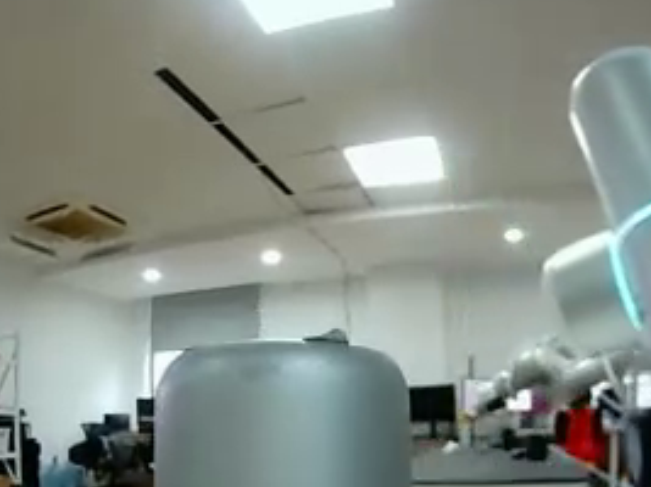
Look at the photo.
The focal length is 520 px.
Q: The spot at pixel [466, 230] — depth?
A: Approximately 4.514 m.
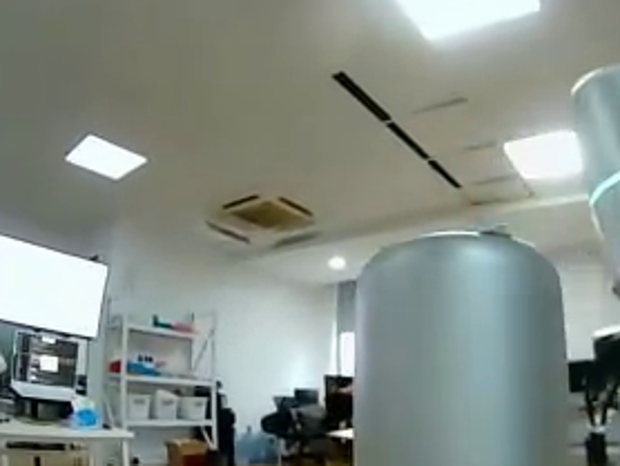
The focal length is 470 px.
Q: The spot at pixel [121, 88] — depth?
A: Approximately 2.838 m.
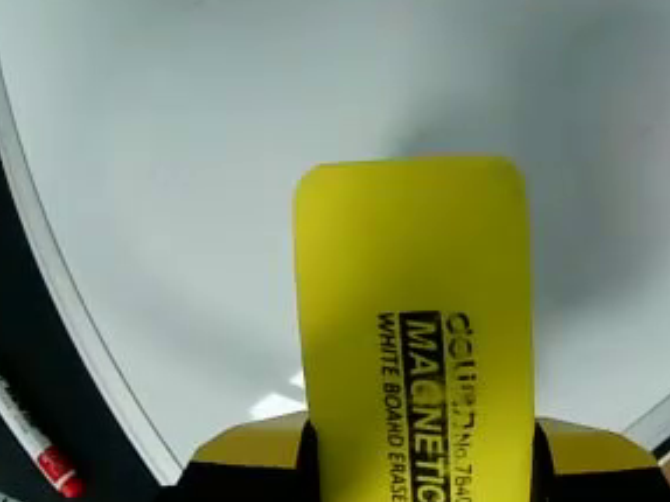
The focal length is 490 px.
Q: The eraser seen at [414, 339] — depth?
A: Approximately 0.090 m.
